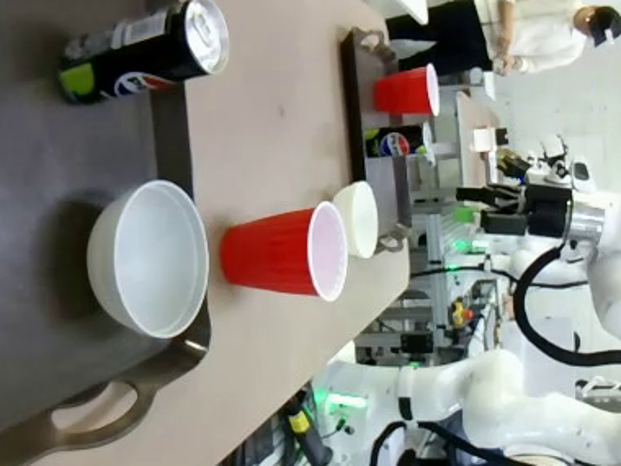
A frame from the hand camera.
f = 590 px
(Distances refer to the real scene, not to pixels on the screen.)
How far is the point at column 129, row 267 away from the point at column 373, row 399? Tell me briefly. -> ~80.8cm
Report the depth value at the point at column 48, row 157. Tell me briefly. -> Roughly 39.9cm from the viewpoint.
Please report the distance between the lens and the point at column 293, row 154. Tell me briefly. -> Estimated at 80.2cm.
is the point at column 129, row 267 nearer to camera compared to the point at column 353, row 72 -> Yes
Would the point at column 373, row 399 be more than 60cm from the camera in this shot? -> Yes
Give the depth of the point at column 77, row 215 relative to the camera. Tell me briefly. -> Roughly 42.6cm.
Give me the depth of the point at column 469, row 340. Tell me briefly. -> Estimated at 298.0cm.
